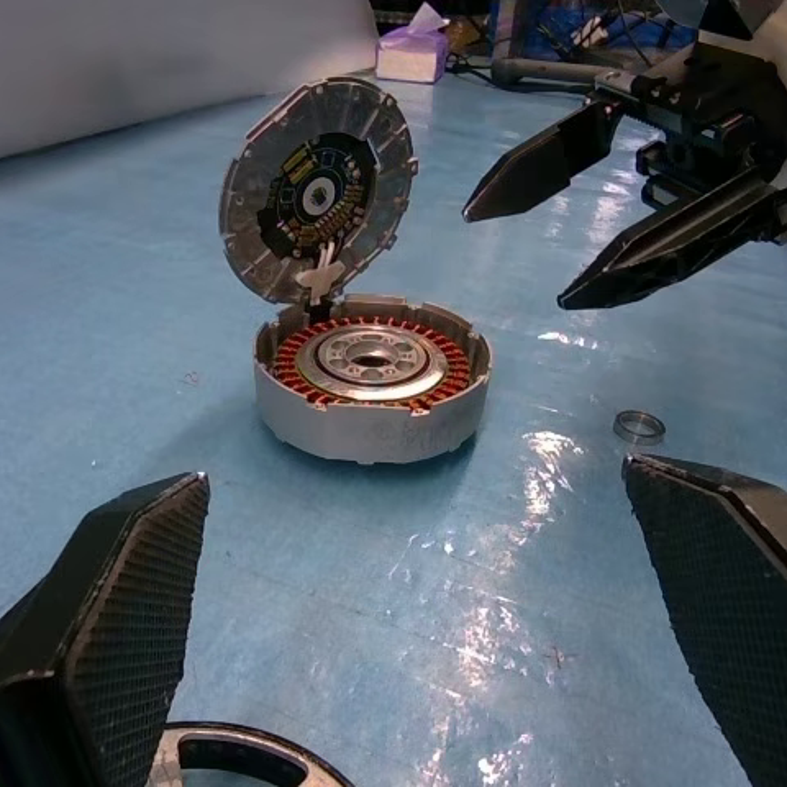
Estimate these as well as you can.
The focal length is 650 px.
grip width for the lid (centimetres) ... 8.3
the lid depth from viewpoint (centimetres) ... 23.4
